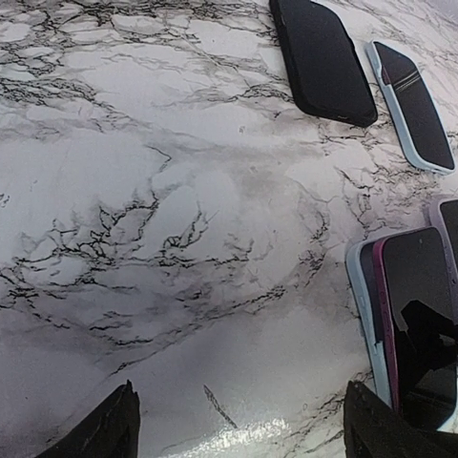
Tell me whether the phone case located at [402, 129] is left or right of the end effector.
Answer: right
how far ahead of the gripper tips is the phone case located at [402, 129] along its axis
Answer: ~20.1 cm
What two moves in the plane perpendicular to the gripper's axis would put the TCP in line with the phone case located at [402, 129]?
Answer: 14.2 cm right; 6.9 cm up
